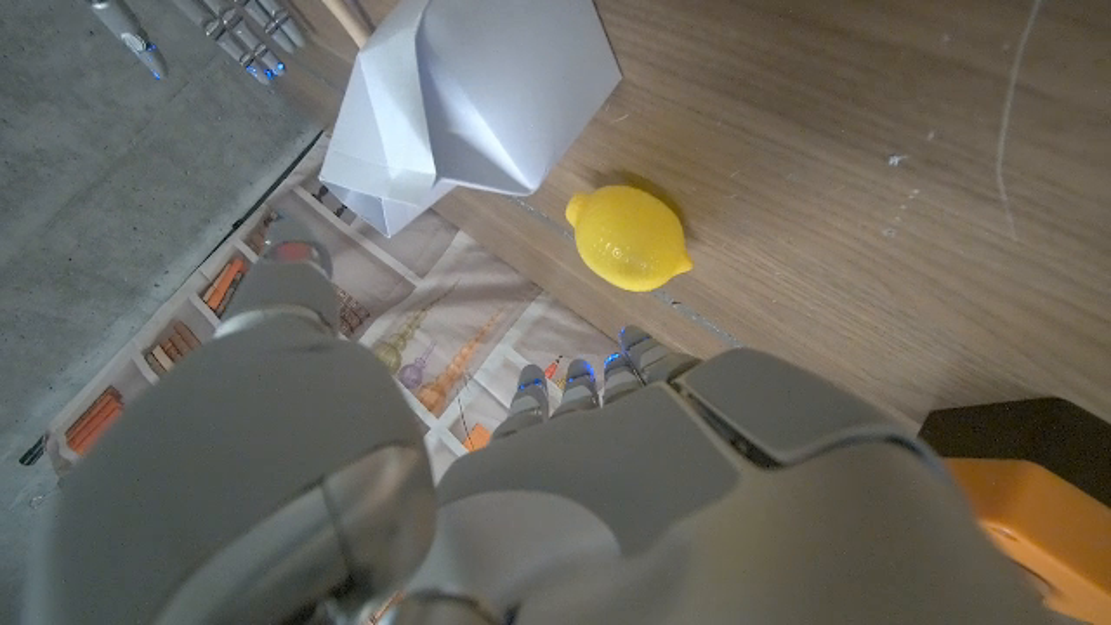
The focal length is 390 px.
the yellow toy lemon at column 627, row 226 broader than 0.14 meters no
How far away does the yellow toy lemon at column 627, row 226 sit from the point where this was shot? 0.237 meters
